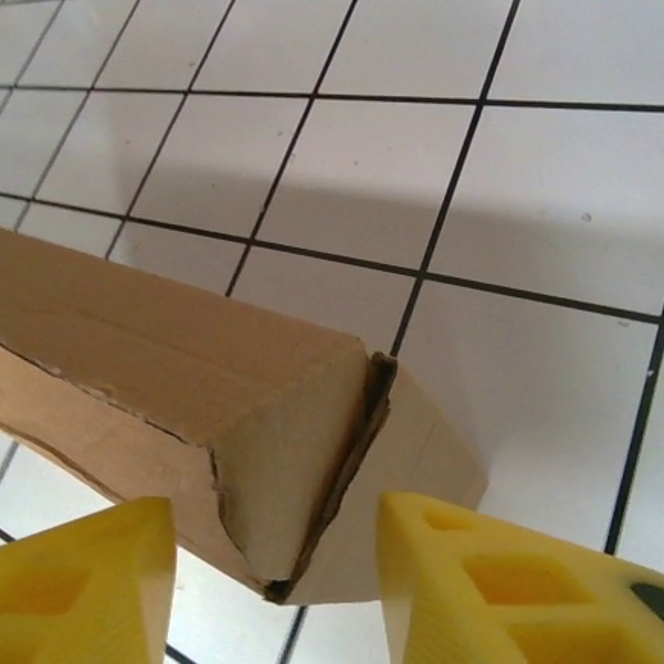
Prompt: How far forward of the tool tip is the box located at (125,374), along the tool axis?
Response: 0.017 metres

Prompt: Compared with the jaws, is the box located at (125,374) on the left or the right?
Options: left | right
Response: left

